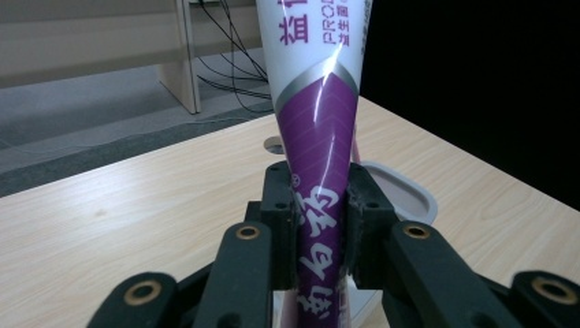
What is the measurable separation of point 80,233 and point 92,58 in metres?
1.287

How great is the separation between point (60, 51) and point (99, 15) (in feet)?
0.703

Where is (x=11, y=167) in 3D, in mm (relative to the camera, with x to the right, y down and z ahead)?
(-1202, 14, 1272)

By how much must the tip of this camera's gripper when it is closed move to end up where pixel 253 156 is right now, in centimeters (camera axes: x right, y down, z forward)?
(-6.4, -1.9, 32.8)

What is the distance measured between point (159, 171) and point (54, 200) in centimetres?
11.9

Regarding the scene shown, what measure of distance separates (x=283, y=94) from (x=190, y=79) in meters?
1.672

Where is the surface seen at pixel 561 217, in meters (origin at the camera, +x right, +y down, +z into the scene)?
(0.359, 0.071, 0.390)

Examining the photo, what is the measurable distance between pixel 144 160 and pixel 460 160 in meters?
0.481

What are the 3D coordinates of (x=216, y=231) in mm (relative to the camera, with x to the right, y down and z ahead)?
(-82, 75, 330)

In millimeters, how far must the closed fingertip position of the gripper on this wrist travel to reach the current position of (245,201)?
267

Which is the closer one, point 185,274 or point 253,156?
point 185,274

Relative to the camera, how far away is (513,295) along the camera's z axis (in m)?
0.057

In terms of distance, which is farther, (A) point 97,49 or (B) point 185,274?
(A) point 97,49

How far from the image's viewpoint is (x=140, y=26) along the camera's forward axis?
1.335 meters

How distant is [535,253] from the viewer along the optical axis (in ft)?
1.121

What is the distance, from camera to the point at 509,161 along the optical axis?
2.747 feet

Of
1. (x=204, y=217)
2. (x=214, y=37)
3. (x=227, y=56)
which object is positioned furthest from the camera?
(x=227, y=56)

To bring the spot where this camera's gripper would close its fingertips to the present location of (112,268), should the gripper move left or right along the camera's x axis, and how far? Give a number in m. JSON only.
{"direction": "left", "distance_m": 0.181}

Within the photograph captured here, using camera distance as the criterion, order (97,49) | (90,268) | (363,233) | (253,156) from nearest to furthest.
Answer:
(363,233)
(90,268)
(253,156)
(97,49)

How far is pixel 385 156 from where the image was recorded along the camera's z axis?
1.531 feet

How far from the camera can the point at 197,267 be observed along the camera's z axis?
29.4 centimetres

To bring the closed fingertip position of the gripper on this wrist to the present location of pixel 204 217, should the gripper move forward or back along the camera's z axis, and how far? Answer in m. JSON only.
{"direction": "forward", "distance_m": 0.230}

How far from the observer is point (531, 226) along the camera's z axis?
0.374 meters

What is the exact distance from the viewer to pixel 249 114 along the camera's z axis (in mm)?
1789

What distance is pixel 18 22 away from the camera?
3.607 feet

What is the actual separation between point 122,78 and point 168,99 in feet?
1.509

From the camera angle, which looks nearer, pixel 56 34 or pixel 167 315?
pixel 167 315
